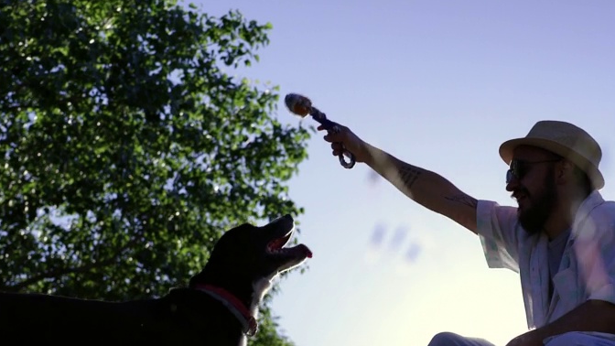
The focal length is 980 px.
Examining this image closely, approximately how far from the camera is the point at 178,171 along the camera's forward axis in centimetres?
1668

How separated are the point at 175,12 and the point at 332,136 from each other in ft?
36.4

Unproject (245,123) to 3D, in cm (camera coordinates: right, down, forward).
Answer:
(-107, -87, 1741)

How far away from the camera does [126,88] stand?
15302 mm

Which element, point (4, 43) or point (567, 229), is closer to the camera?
point (567, 229)

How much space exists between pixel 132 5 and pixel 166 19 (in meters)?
1.52

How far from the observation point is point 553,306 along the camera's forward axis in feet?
16.0

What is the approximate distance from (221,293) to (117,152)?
915 centimetres

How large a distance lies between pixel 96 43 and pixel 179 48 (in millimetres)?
1375

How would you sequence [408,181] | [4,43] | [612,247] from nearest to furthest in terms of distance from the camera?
[612,247] → [408,181] → [4,43]

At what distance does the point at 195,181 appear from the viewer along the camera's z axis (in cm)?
1642

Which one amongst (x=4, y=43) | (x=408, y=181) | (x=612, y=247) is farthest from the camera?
(x=4, y=43)

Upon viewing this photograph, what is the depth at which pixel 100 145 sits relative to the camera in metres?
16.2

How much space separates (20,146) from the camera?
641 inches

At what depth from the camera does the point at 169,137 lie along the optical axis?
16160 millimetres

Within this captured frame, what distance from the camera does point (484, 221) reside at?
5.57 metres

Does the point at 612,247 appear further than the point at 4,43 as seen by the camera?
No

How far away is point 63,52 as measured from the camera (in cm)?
1521

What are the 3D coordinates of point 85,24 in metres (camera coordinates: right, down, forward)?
(-3.47, -2.33, 15.90)

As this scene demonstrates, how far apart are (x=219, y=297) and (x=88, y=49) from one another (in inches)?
374

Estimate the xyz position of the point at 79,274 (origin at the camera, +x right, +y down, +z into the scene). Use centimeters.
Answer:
(-389, 174, 1707)

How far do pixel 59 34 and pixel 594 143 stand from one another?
11.5 m

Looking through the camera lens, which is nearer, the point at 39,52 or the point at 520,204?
the point at 520,204
